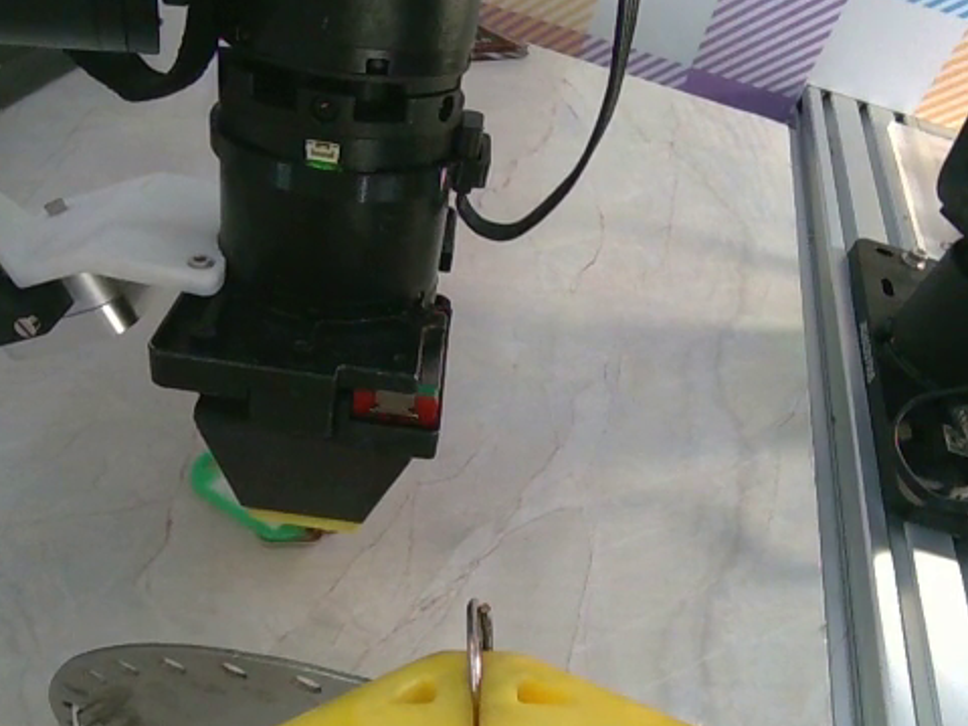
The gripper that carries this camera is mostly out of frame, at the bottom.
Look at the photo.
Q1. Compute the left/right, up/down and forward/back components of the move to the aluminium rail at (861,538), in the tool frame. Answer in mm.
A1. Go 160 mm right, 122 mm down and 198 mm forward.

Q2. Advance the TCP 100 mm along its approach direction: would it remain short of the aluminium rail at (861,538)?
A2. Yes

